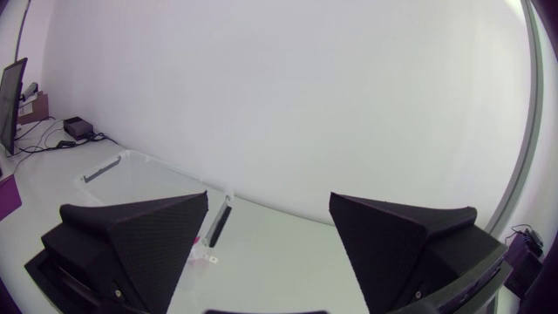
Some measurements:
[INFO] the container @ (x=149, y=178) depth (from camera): 38.6 centimeters
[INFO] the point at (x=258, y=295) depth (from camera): 31.9 centimeters
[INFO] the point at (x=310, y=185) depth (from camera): 58.6 centimeters
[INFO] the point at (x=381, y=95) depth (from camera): 46.6 centimeters
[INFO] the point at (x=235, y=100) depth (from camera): 55.7 centimeters
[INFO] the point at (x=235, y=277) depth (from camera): 34.8 centimeters
